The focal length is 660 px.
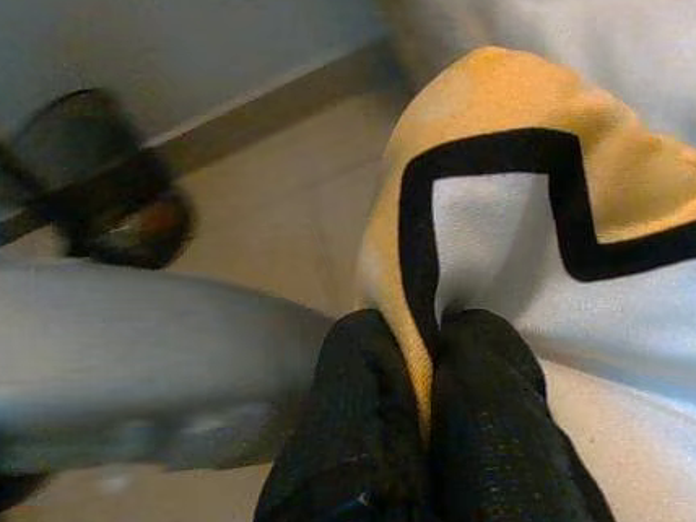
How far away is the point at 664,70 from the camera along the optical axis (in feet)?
0.79

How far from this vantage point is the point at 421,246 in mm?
88

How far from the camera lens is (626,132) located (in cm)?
10.4

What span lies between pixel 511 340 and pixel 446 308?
15 millimetres

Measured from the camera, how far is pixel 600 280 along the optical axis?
105 mm

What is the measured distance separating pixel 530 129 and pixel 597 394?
45mm

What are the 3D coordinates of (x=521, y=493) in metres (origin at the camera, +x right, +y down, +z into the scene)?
(0.016, 0.021, 0.059)

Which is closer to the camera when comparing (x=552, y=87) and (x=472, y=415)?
(x=472, y=415)

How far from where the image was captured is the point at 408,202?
0.09 m

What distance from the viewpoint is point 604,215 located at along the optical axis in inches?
4.07

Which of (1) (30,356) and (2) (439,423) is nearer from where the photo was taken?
(2) (439,423)

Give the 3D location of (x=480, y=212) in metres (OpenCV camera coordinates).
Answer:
(0.019, -0.007, 0.095)

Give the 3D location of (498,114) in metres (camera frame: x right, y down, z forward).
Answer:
(0.022, -0.022, 0.098)

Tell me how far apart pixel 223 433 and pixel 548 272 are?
269 millimetres

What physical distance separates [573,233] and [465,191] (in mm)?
21

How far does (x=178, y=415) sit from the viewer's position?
316 millimetres

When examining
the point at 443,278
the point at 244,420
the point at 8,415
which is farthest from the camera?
the point at 244,420

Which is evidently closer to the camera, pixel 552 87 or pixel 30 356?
pixel 552 87

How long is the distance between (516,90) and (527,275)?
28mm

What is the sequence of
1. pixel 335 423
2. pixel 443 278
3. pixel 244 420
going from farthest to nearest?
pixel 244 420 → pixel 443 278 → pixel 335 423

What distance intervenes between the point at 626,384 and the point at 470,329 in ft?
0.14

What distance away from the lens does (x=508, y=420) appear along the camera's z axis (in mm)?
66

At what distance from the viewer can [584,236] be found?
4.08 inches
